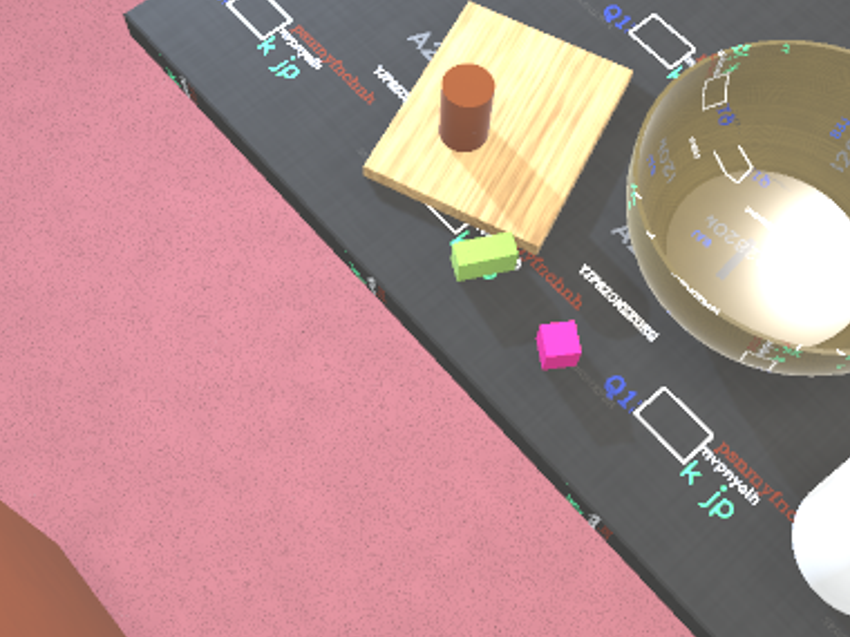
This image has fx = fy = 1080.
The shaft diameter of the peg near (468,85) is 3.7 cm.
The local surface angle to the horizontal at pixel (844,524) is 89°.
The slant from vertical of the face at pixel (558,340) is 89°.
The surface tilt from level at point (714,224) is 0°.
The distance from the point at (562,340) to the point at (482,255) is 8.2 cm.
